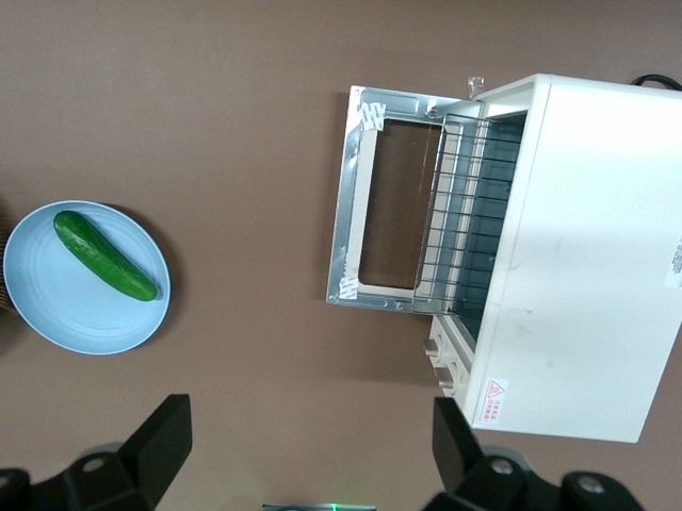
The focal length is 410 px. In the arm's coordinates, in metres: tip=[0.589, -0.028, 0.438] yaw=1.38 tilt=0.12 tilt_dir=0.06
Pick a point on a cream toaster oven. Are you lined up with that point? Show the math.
Cream toaster oven: at (580, 257)
Spot straight below the gripper: (330, 218)
Offset right in the image ~ 0.236 m
Offset up in the image ~ -0.010 m
Image right, in the arm's axes = (cos(yaw), sin(yaw)) = (cos(1.38), sin(1.38)) = (0.190, 0.982)
Image up, in the arm's axes = (-sin(yaw), cos(yaw)) = (-0.982, 0.190)
Move = offset right * image right + offset up * image up = 0.236 * (0.190, 0.982) + (-0.010) * (-0.982, 0.190) = (0.055, 0.230) m
New position = tip + move = (0.589, -0.028) + (0.055, 0.230) = (0.644, 0.202) m
Length of the move = sqrt(0.055**2 + 0.230**2) = 0.236 m
Lined up (within 0.02 m)? 0.236 >= 0.02, so no
